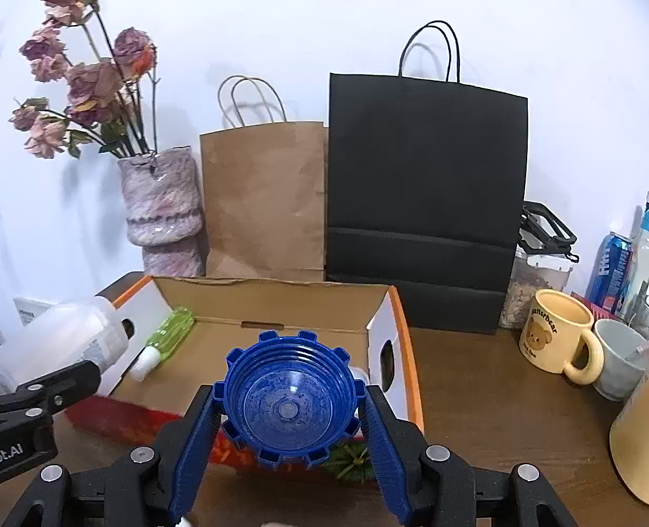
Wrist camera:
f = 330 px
Which lies at a shorter distance from the camera: the spot at (503, 411) or the spot at (330, 95)? Format: JSON -> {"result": "spot at (503, 411)"}
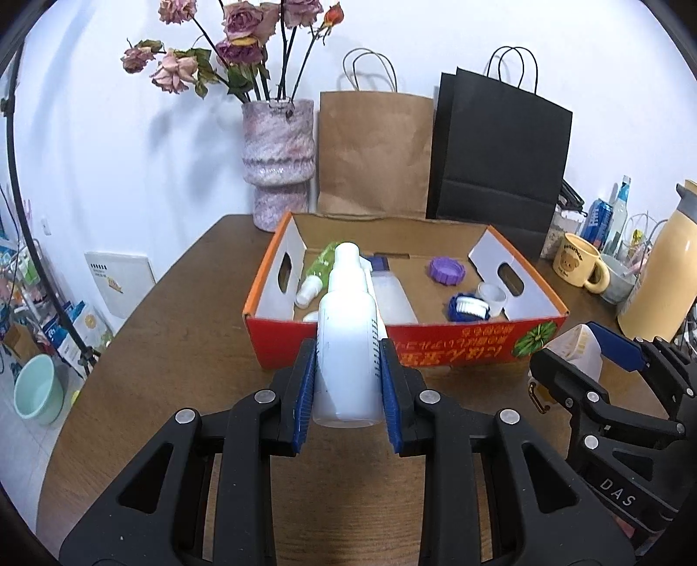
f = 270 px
Which lies at a shorter distance from the camera: the spot at (299, 261) or the spot at (288, 308)? Format: JSON -> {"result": "spot at (288, 308)"}
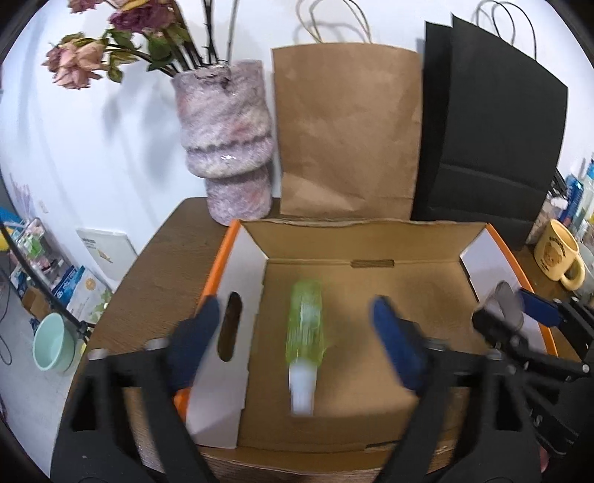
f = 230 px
Which lies at a shorter distance from the camera: the spot at (223, 260) or the spot at (444, 216)? Format: JSON -> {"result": "spot at (223, 260)"}
